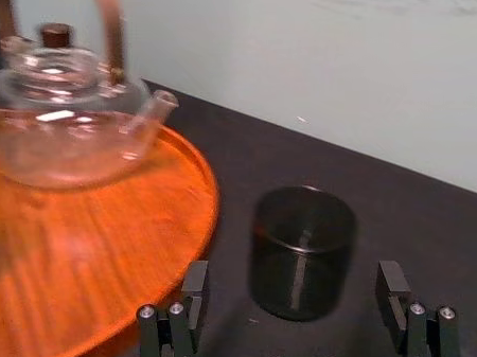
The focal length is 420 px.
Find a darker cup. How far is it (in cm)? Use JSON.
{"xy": [303, 226], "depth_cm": 29.6}
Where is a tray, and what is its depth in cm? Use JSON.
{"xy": [80, 257], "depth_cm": 27.8}
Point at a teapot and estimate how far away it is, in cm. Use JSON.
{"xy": [60, 120], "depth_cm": 31.9}
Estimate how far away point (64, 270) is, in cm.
26.8
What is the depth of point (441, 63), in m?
0.399
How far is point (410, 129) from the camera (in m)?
0.437
